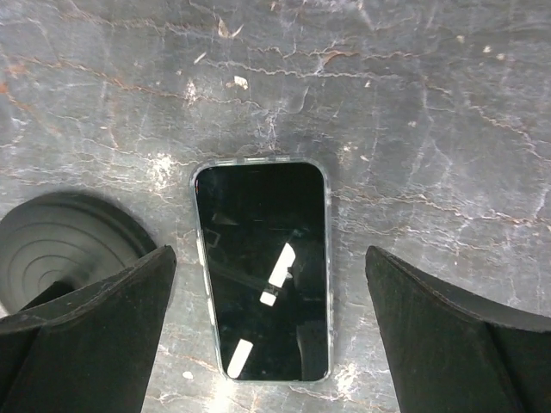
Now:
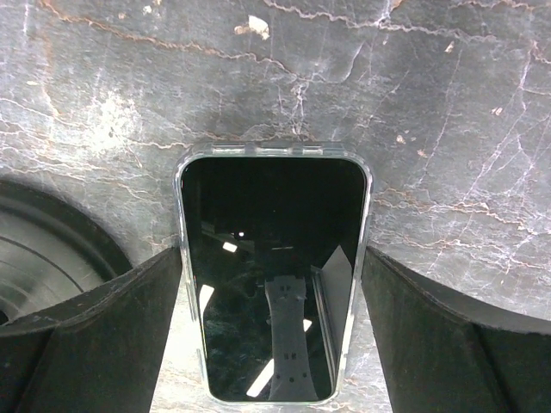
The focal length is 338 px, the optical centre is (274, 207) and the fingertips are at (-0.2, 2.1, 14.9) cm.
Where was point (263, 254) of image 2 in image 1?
[255, 239]
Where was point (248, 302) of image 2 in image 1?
[247, 281]
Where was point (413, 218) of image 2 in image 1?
[368, 210]
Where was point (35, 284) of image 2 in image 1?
[96, 265]
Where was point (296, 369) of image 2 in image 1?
[291, 347]
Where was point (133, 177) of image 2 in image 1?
[164, 187]
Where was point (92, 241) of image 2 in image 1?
[135, 234]
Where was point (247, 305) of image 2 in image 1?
[247, 284]
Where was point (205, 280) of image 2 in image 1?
[215, 262]
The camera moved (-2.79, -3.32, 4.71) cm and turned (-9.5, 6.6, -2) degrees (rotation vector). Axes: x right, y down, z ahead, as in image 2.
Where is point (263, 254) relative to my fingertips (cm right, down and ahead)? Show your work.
In image 1: (255, 239)
Lens distortion: small
Corrected for the turn = (255, 239) rotated by (9.5, -6.6, 2) degrees = (215, 181)
Shift in y = 181 − 254 = -73 px
Pixels from centre = 181 − 207 = -26 px
Depth = (focal length × move down − pixels from centre × move ahead) / shift = (338 × (-3.32) − (-26) × 4.71) / (-73) = (-1122.16 − (-122.46)) / (-73) = -999.7 / (-73) = 13.7 cm
Right of the camera = (x − centre x) × depth / focal length = (263 − 274) × 13.7 / 338 = -0.4 cm
Down from the camera = (y − centre y) × depth / focal length = (254 − 207) × 13.7 / 338 = 1.9 cm
Offset = (right, down, depth) − fingertips = (-0.4, 1.9, 13.7) − (-0.2, 2.1, 14.9) = (-0.2, -0.2, -1.2) cm
Would the fingertips close on that exact spot? maybe
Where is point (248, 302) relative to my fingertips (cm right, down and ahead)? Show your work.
In image 1: (247, 281)
Lens distortion: small
Corrected for the turn = (247, 281) rotated by (9.5, -6.6, 2) degrees = (207, 223)
Shift in y = 223 − 302 = -79 px
Pixels from centre = 223 − 207 = 16 px
Depth = (focal length × move down − pixels from centre × move ahead) / shift = (338 × (-3.32) − 16 × 4.71) / (-79) = (-1122.16 − 75.36) / (-79) = -1197.52 / (-79) = 15.2 cm
Right of the camera = (x − centre x) × depth / focal length = (248 − 274) × 15.2 / 338 = -1.2 cm
Down from the camera = (y − centre y) × depth / focal length = (302 − 207) × 15.2 / 338 = 4.3 cm
Offset = (right, down, depth) − fingertips = (-1.2, 4.3, 15.2) − (-0.2, 2.1, 14.9) = (-1.0, 2.2, 0.3) cm
Would the fingertips close on that exact spot? maybe
